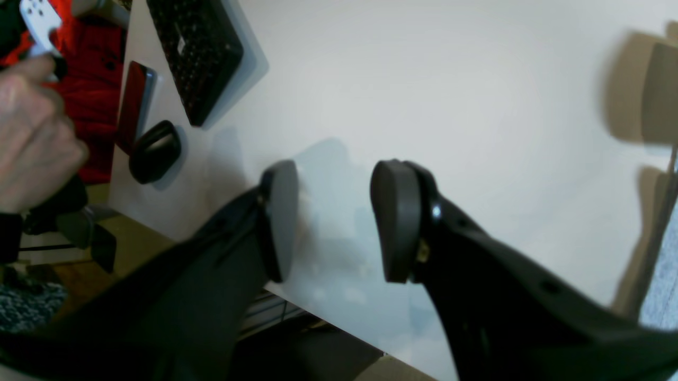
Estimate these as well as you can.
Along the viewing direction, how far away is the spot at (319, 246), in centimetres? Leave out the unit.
27.5
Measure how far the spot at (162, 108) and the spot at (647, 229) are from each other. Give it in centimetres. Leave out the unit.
55.0
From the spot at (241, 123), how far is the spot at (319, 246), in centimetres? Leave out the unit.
17.7
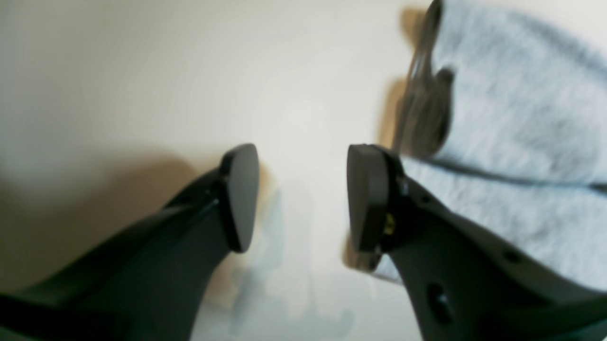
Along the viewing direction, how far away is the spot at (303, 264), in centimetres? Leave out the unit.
16.4
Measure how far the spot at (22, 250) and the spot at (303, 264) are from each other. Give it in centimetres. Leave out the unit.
18.3
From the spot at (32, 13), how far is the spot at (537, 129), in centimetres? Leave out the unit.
36.1
